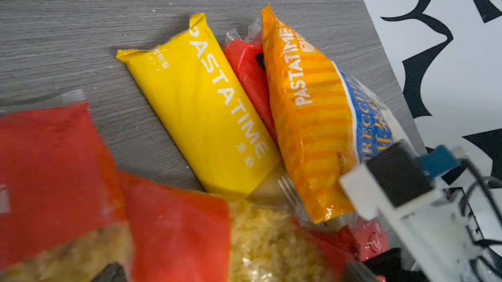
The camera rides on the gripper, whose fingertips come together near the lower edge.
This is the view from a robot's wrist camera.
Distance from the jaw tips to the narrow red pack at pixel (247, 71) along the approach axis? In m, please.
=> Around 0.193 m forward.
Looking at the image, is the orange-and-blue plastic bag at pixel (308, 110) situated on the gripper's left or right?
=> Right, no doubt.
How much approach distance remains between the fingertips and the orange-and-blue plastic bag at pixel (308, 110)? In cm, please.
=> Around 14.4 cm forward.
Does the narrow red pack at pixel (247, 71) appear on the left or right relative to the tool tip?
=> The answer is right.
